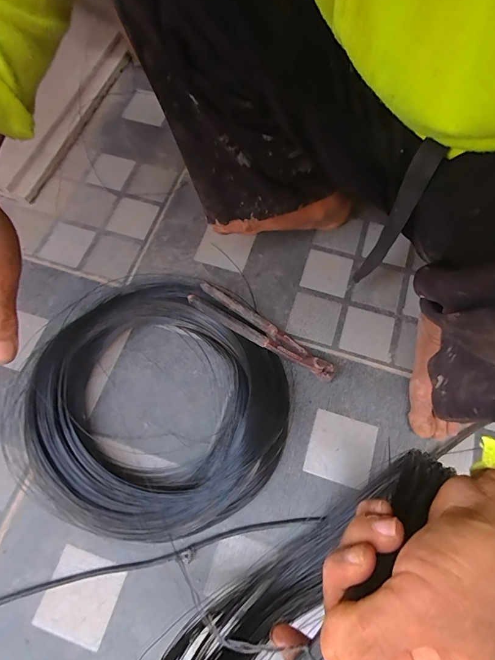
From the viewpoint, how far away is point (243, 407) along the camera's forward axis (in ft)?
1.44

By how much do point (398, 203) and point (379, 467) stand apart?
1.054ft

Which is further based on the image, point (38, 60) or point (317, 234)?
point (317, 234)

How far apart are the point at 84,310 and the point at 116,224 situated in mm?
164

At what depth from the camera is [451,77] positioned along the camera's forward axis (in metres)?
0.18

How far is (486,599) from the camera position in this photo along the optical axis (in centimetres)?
14.4

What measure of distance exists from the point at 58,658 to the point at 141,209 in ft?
1.96

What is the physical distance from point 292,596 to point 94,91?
2.812 feet

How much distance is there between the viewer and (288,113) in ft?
0.96

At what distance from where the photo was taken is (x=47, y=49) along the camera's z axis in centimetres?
25.6

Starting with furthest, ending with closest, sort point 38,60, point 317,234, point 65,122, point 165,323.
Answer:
point 65,122
point 317,234
point 165,323
point 38,60

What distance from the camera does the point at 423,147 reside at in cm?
32.6

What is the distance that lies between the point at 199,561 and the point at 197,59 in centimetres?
49.8

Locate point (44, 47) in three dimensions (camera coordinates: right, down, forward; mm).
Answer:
(-144, -200, 252)

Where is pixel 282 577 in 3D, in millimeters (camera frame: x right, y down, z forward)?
(41, 284, 409)

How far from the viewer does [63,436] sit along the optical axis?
0.43 metres

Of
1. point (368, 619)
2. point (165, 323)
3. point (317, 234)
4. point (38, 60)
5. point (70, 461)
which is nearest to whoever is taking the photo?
point (368, 619)

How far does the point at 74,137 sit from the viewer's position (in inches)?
25.37

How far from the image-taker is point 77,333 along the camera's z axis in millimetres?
476

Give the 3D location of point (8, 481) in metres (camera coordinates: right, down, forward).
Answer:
(-0.301, 0.190, 0.453)

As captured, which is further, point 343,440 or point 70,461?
point 343,440

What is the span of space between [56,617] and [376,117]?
24.10 inches

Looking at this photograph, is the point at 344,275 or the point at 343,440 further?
the point at 344,275
